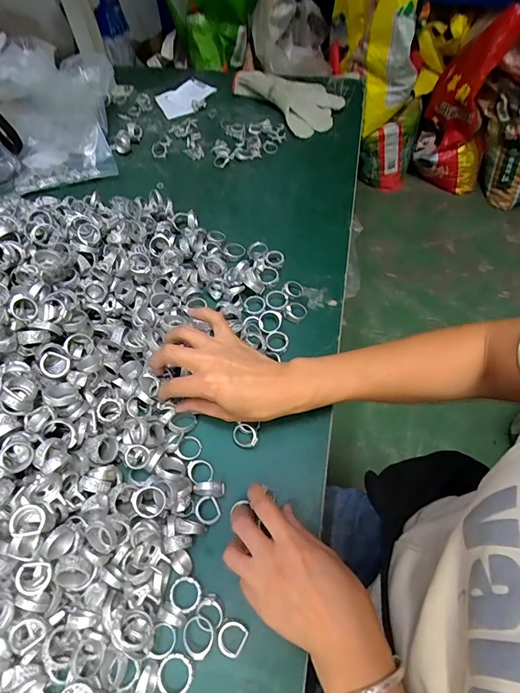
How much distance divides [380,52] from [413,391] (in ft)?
4.90

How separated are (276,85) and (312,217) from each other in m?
0.25

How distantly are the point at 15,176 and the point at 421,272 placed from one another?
4.150 feet

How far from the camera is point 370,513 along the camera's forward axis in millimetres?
480

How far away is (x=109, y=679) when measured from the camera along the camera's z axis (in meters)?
0.30

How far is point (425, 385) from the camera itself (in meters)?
0.38

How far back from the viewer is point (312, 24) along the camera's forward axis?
141.5 centimetres

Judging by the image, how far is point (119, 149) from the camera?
612 mm

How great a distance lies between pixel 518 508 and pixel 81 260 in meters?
0.42

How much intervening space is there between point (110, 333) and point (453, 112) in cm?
160.2

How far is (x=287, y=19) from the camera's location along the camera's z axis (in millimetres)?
1227

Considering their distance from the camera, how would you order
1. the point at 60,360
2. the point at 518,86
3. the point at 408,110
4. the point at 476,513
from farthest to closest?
the point at 408,110 → the point at 518,86 → the point at 60,360 → the point at 476,513

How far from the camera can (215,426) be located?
0.40 metres

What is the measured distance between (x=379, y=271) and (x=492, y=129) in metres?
0.71

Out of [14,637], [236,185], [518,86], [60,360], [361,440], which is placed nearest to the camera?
[14,637]

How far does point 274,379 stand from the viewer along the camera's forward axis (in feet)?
1.17

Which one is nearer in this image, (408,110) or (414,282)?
(414,282)

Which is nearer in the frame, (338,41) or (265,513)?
(265,513)

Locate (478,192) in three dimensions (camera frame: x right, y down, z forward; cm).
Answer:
(90.4, -63.5, 165.1)

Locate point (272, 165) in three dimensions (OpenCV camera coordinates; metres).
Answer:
(0.019, -0.271, 0.600)

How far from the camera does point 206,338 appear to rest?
36.3 cm

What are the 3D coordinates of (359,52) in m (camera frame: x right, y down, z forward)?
(0.339, -1.007, 1.369)

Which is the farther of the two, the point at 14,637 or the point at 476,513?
the point at 14,637
